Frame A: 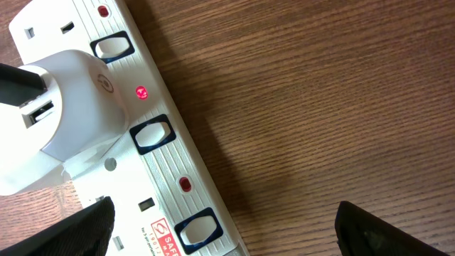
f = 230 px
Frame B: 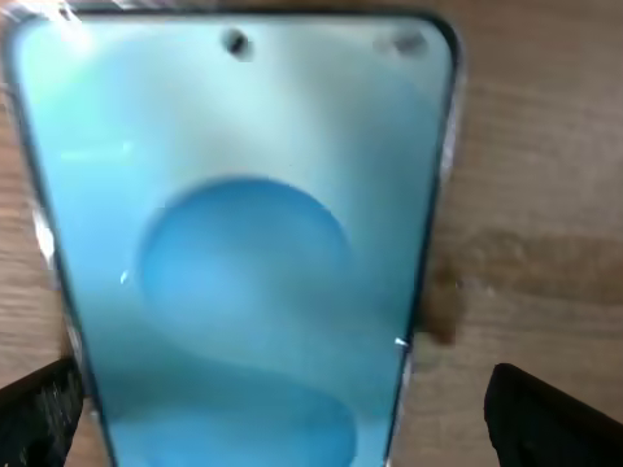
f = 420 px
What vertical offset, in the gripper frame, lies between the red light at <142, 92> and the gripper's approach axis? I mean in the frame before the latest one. up: 37 millimetres
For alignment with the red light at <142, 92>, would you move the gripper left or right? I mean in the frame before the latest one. left
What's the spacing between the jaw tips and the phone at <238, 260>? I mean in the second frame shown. 33 millimetres
